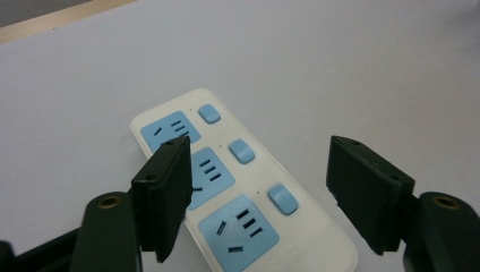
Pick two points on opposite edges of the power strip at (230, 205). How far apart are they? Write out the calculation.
True size ~ 6.9 cm
Opposite edges: (195, 238), (277, 163)
Size in pixels = sqrt((277 - 195)**2 + (238 - 163)**2) = 111 px
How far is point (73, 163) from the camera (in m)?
0.193
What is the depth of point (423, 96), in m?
0.251
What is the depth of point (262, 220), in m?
0.140
